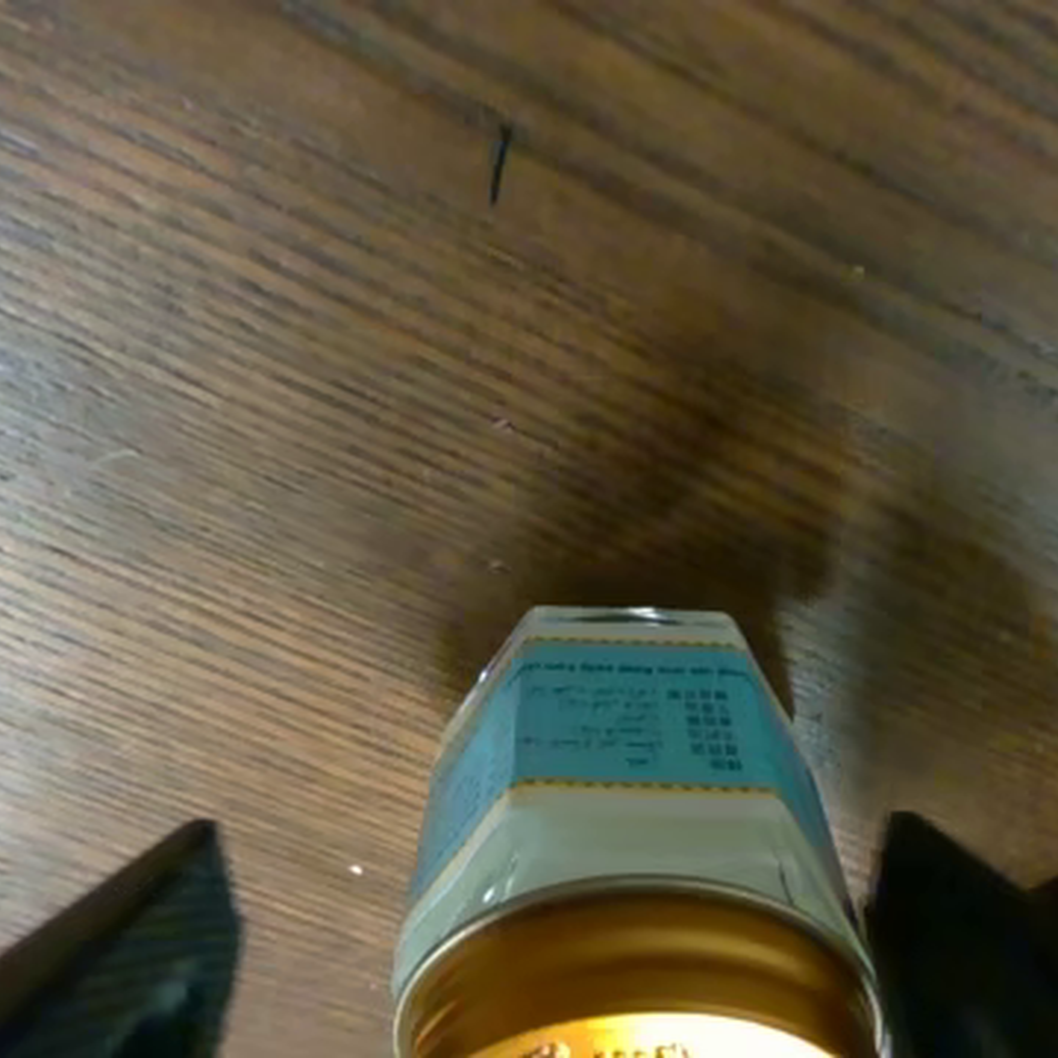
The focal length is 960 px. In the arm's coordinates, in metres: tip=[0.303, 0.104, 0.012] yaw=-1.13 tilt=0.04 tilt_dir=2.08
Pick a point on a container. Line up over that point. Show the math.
Container: pixel (627, 927)
Spot straight below the gripper: (564, 720)
Error right in the image ≈ 0.007 m
Error up in the image ≈ 0.017 m (measured parallel to the ground, though from here the point appears below the landing spot)
Image right, in the arm's axes = (cos(yaw), sin(yaw)) = (cos(-1.13), sin(-1.13)) = (0.427, -0.904)
Image up, in the arm's axes = (-sin(yaw), cos(yaw)) = (0.904, 0.427)
Move = error right × image right + error up × image up = 0.007 × (0.427, -0.904) + 0.017 × (0.904, 0.427) = (0.018, 0.001) m
New position = tip + move = (0.303, 0.104) + (0.018, 0.001) = (0.321, 0.105) m
Length of the move = √(0.018² + 0.001²) = 0.018 m
Lined up to begin with (within 0.02 m)? 0.018 < 0.02, so yes
